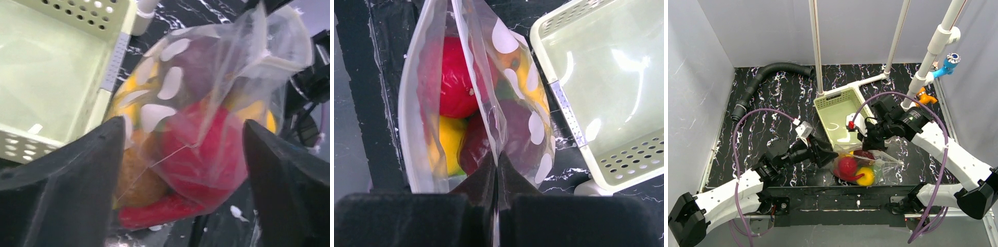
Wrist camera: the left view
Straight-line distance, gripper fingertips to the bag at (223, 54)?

0.068 metres

